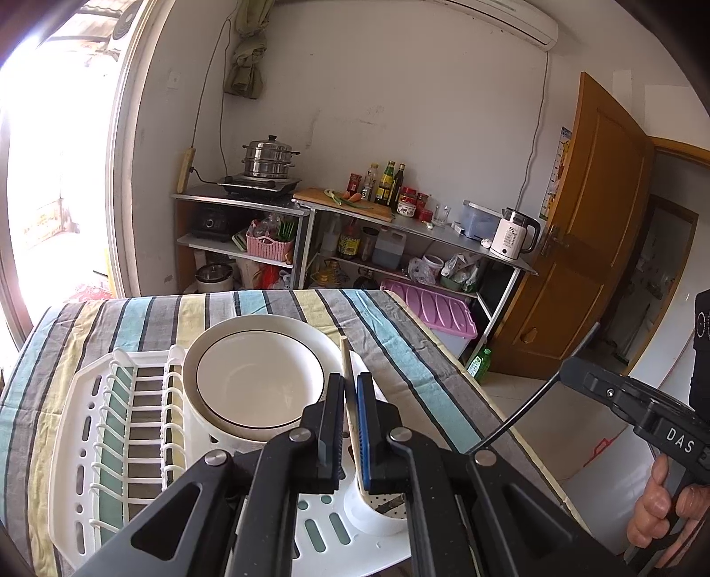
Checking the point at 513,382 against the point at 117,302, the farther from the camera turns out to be the point at 513,382.
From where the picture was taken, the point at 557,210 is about 1.0 m away.
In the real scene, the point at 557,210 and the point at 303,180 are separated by 1.4 m, point to point.
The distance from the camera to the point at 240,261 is 1.5 m.
